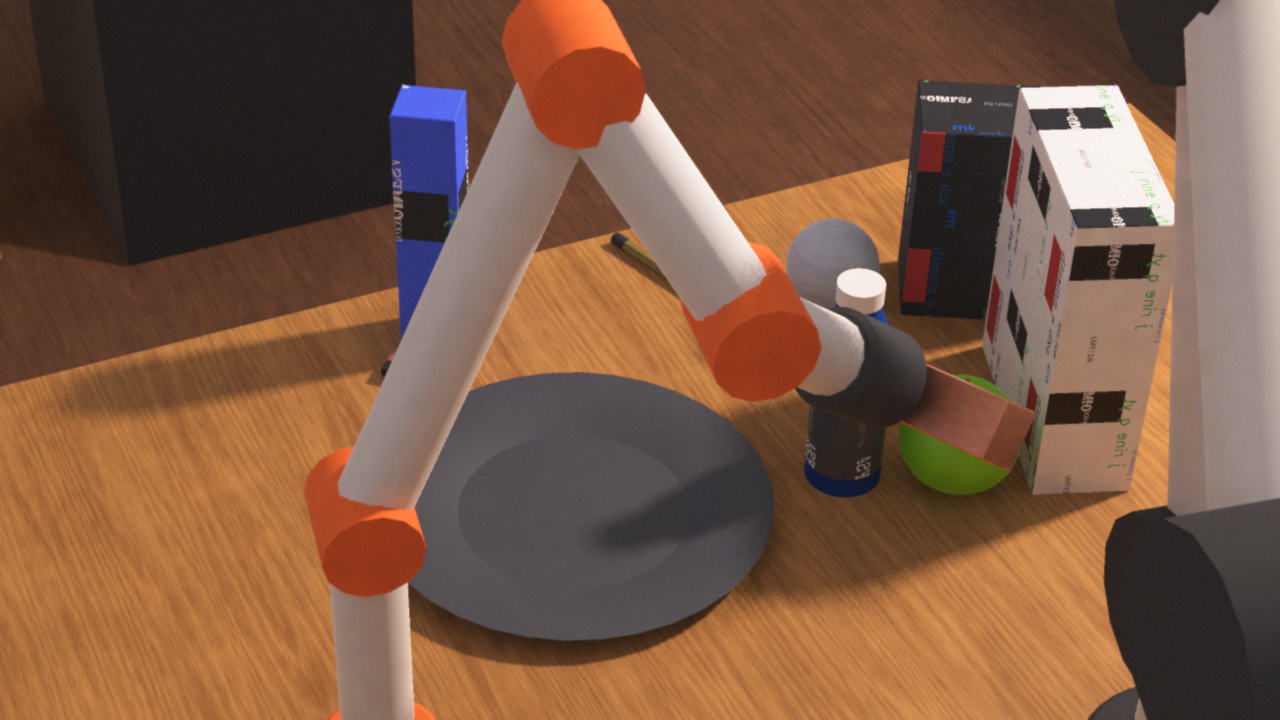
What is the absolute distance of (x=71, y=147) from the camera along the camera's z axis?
3323 mm

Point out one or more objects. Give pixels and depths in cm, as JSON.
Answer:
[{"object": "plate", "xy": [589, 508], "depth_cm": 148.3}]

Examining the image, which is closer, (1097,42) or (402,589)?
(402,589)

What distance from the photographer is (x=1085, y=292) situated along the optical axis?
140.9cm

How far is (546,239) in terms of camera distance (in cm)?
319.3

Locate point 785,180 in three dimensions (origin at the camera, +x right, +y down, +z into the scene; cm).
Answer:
(20.9, -25.8, 332.3)

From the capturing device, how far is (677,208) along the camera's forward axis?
105.9cm

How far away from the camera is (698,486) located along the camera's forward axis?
149.8cm

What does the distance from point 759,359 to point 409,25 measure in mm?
2092

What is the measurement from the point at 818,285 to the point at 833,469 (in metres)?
0.179

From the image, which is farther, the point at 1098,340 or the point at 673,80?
the point at 673,80

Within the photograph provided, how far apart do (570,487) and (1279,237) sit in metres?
0.662

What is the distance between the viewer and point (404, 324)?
160.2 centimetres

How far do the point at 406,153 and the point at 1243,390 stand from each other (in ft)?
2.465

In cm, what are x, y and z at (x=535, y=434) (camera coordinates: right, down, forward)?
(-6.9, 4.9, 153.8)

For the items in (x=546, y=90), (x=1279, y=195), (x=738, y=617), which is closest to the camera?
(x=1279, y=195)

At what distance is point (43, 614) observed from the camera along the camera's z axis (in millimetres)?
1402

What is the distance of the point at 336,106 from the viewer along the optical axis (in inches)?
122.61
